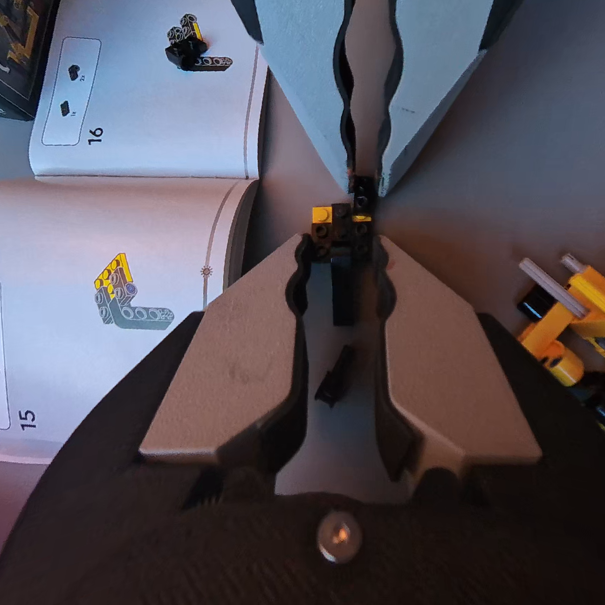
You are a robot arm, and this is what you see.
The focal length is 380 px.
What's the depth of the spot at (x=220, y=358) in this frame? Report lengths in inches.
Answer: The range from the camera to the spot at (x=220, y=358) is 3.3in.
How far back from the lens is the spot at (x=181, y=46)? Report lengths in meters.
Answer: From where the picture was taken, the spot at (x=181, y=46) is about 0.161m away.
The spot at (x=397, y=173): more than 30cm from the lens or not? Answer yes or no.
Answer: No
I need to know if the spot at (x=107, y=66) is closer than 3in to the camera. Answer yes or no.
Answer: No
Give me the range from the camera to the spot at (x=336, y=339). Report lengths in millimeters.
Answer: In camera coordinates, the spot at (x=336, y=339) has a depth of 151mm.
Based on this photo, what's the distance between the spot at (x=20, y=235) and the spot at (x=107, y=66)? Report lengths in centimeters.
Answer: The distance of the spot at (x=20, y=235) from the spot at (x=107, y=66) is about 9.0cm.
